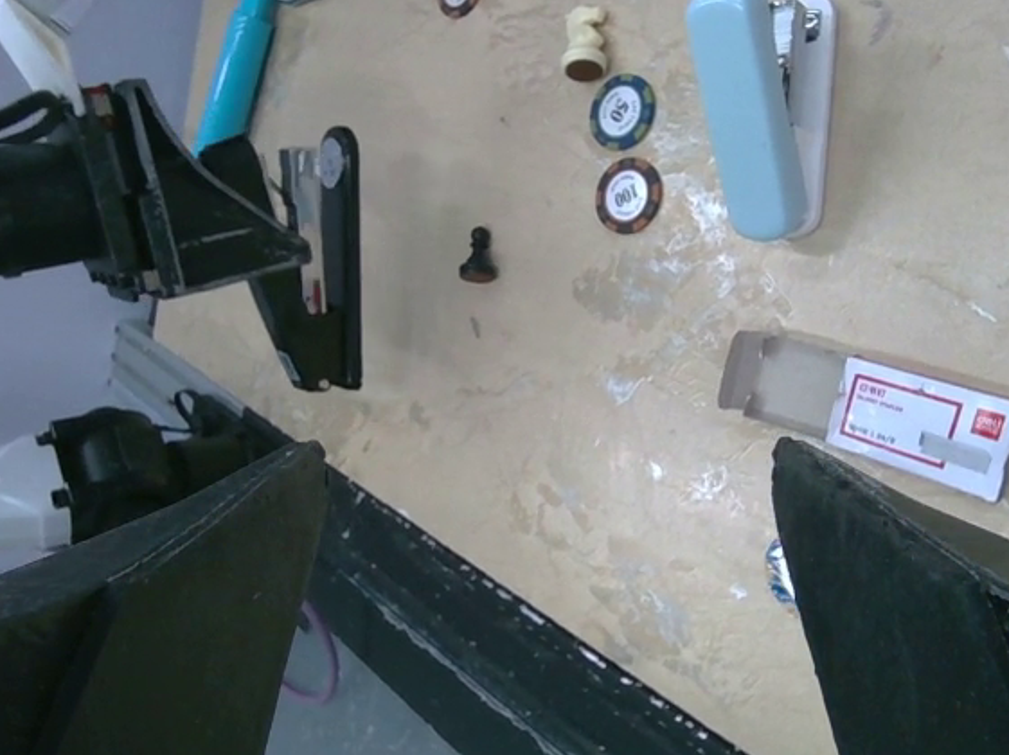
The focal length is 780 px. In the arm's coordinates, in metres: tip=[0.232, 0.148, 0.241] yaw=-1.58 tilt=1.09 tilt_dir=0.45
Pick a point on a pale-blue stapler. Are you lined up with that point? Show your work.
Pale-blue stapler: at (761, 40)
Going straight down, the gripper lands at: (902, 463)
Offset right in the picture ≈ -0.018 m
Offset up in the picture ≈ 0.155 m
Picture right, in the arm's axes = (cos(yaw), sin(yaw)) = (cos(-1.58), sin(-1.58)) = (-0.009, -1.000)
Picture up, in the arm's axes = (-sin(yaw), cos(yaw)) = (1.000, -0.009)
Move = offset right · picture right + offset up · picture up = -0.018 · (-0.009, -1.000) + 0.155 · (1.000, -0.009) = (0.155, 0.017) m
New position = tip + move = (0.232, 0.148) + (0.155, 0.017) = (0.387, 0.165) m
Length of the move = √(0.155² + 0.017²) = 0.156 m
Lined up (within 0.02 m)? 0.156 ≥ 0.02, so no
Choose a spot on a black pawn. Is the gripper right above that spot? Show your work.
Black pawn: at (481, 272)
Going straight down, the gripper lands at: (902, 463)
Offset right in the picture ≈ -0.226 m
Offset up in the picture ≈ 0.107 m
Picture right, in the arm's axes = (cos(yaw), sin(yaw)) = (cos(-1.58), sin(-1.58)) = (-0.009, -1.000)
Picture up, in the arm's axes = (-sin(yaw), cos(yaw)) = (1.000, -0.009)
Move = offset right · picture right + offset up · picture up = -0.226 · (-0.009, -1.000) + 0.107 · (1.000, -0.009) = (0.109, 0.225) m
New position = tip + move = (0.232, 0.148) + (0.109, 0.225) = (0.341, 0.373) m
Length of the move = √(0.109² + 0.225²) = 0.250 m
Lined up (within 0.02 m)? 0.250 ≥ 0.02, so no
